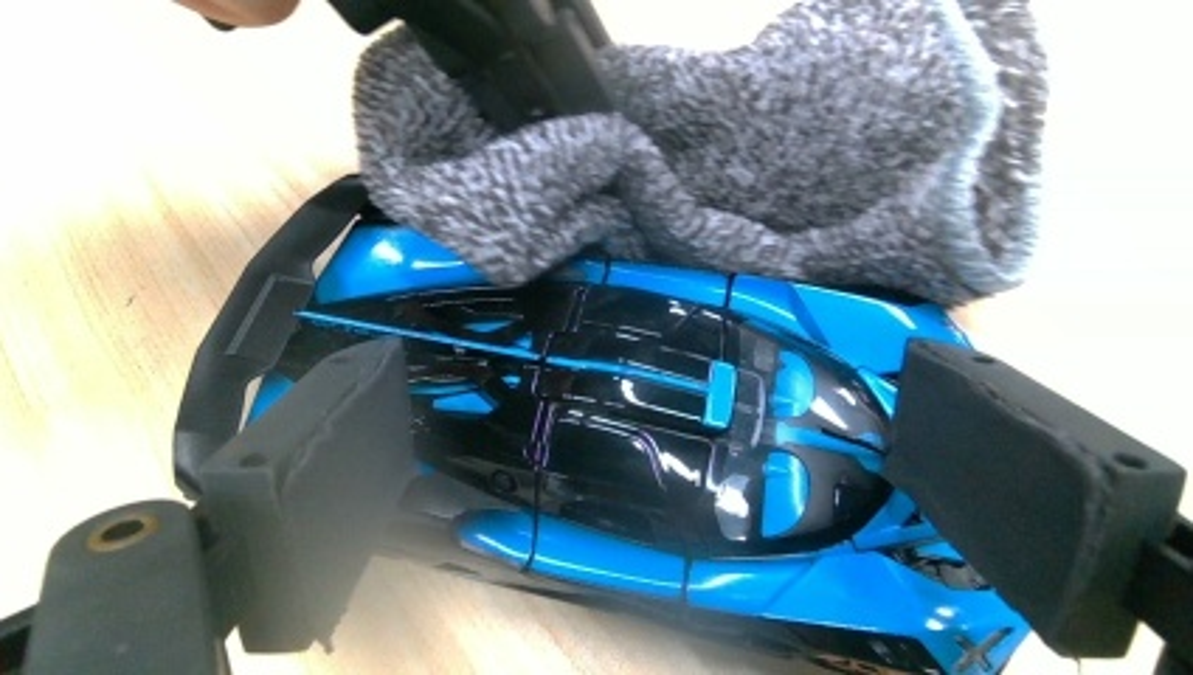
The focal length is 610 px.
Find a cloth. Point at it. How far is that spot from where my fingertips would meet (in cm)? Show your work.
Where the fingertips would meet: pixel (643, 383), depth ~ 11.2 cm
Cloth: pixel (730, 127), depth ~ 11.3 cm
Forward = object depth - fingertip depth = 11.3 - 11.2 = 0.1 cm
Right of the fingertips ~ 1.6 cm
Down from the fingertips ~ -4.7 cm
Total distance = sqrt(forward**2 + right**2 + down**2) = sqrt(0.1**2 + 1.6**2 + (-4.7)**2) = 5.0 cm
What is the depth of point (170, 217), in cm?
16.4
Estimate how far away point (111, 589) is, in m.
0.05
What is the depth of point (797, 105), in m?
0.11
